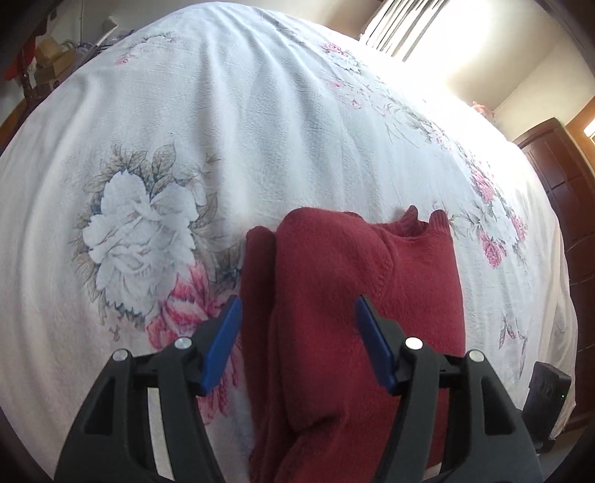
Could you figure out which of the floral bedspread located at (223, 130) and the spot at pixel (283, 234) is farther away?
floral bedspread located at (223, 130)

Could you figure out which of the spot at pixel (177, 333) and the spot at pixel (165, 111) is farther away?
spot at pixel (165, 111)

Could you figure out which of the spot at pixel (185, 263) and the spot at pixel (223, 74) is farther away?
spot at pixel (223, 74)

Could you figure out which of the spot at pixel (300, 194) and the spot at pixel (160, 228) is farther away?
spot at pixel (300, 194)

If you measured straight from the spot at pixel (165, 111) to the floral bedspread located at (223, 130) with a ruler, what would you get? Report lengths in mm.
106

